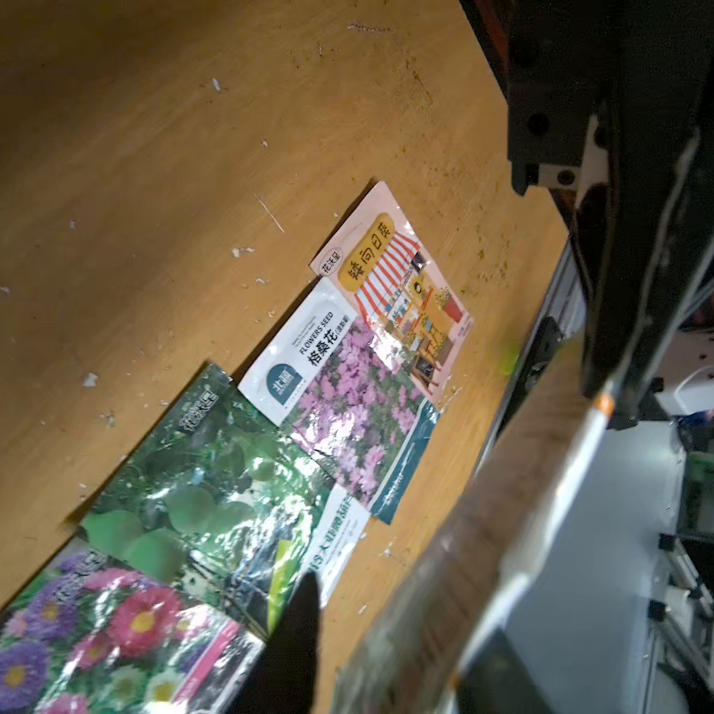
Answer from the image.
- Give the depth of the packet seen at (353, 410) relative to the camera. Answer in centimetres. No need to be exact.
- 34 cm
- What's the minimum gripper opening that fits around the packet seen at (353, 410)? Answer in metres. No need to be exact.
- 0.10 m
